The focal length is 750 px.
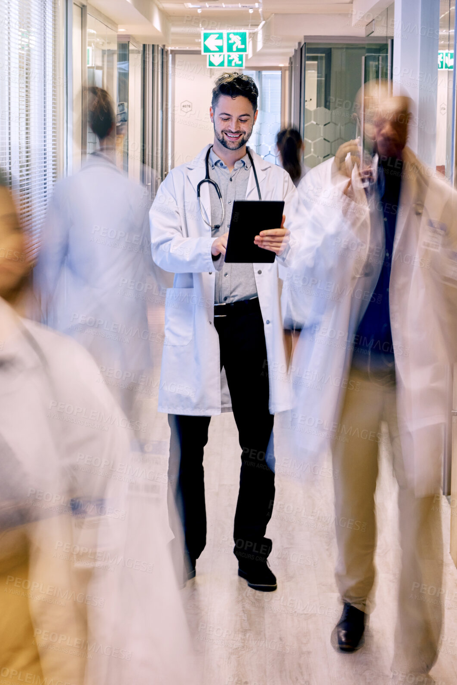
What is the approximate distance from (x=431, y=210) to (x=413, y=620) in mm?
1157

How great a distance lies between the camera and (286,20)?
381 inches

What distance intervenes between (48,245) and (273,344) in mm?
983

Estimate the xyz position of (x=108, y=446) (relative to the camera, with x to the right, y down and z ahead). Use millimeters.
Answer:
(-209, 181, 1309)

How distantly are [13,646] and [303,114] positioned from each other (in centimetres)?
989

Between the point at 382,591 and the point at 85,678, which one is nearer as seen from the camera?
the point at 85,678

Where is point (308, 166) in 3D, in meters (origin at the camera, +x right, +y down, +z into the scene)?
(1.06, -2.33, 9.93)

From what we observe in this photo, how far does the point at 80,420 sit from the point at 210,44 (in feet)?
27.4

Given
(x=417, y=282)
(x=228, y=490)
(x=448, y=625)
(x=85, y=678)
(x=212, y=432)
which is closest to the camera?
(x=85, y=678)

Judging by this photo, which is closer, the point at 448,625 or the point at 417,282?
the point at 417,282

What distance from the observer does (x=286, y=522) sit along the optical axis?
11.0ft

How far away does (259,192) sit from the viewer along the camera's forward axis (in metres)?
2.64

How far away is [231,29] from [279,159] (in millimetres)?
6382

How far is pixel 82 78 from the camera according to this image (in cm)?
643

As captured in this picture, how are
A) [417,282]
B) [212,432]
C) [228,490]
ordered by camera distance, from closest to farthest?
[417,282] < [228,490] < [212,432]

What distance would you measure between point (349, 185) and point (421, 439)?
0.76 meters

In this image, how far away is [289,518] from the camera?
11.1 ft

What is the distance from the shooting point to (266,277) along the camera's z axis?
2.60 meters

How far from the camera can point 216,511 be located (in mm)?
3444

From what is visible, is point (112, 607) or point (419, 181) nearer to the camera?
point (112, 607)

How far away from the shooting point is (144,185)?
3205mm

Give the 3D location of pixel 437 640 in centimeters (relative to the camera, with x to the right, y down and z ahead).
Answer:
(60, 86, 218)

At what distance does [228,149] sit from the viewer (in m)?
2.64
